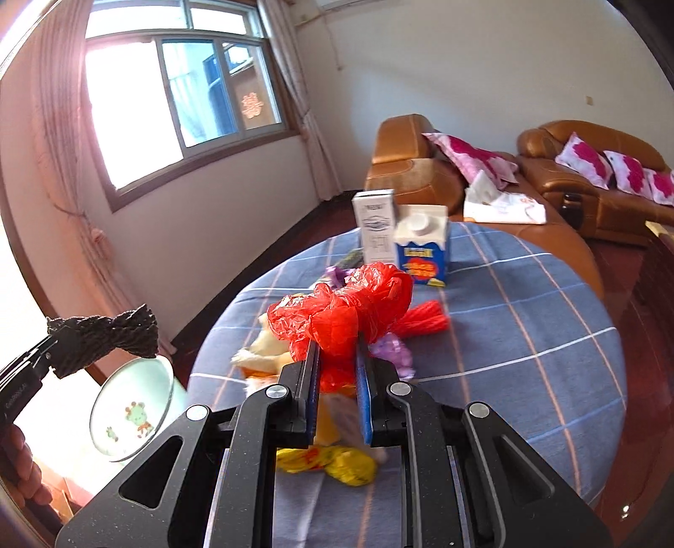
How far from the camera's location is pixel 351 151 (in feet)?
8.09

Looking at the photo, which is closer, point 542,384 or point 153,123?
point 542,384

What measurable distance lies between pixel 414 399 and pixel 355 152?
2733mm

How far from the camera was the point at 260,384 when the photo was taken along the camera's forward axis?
245 millimetres

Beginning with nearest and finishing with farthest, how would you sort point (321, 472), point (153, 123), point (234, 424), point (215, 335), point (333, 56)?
point (234, 424) < point (321, 472) < point (215, 335) < point (153, 123) < point (333, 56)

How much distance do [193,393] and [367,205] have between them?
0.35m

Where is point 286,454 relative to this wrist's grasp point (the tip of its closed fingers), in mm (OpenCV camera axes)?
(-38, 104, 39)

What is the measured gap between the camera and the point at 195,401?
260 mm

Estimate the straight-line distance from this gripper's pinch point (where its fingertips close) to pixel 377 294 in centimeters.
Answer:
3.5

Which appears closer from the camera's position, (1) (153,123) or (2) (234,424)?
(2) (234,424)

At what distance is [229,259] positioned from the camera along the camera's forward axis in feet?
5.31

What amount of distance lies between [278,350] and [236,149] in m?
1.77

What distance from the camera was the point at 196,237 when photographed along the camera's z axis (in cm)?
136.7

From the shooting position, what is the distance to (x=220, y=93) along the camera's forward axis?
56.84 inches

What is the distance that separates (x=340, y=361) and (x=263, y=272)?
74.06 inches

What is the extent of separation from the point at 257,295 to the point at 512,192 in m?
1.50

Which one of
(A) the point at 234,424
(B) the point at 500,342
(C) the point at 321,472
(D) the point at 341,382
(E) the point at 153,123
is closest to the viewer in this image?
(A) the point at 234,424

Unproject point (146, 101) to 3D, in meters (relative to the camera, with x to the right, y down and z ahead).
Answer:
(-1.072, -1.003, 0.936)

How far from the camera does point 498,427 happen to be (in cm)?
5.1

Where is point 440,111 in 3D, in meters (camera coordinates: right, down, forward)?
(1.007, -1.552, 1.947)

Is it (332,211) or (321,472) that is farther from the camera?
(332,211)

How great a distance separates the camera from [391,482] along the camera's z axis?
0.519ft

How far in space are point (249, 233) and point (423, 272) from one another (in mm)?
1621

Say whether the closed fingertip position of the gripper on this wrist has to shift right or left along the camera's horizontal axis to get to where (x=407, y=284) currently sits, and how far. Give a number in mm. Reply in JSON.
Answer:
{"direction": "right", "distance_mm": 39}

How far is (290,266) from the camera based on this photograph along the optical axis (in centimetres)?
49.0

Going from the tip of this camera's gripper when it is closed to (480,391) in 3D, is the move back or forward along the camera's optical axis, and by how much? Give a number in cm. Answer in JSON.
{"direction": "forward", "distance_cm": 7.9}

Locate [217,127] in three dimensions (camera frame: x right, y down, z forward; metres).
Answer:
(-0.826, -1.058, 1.496)
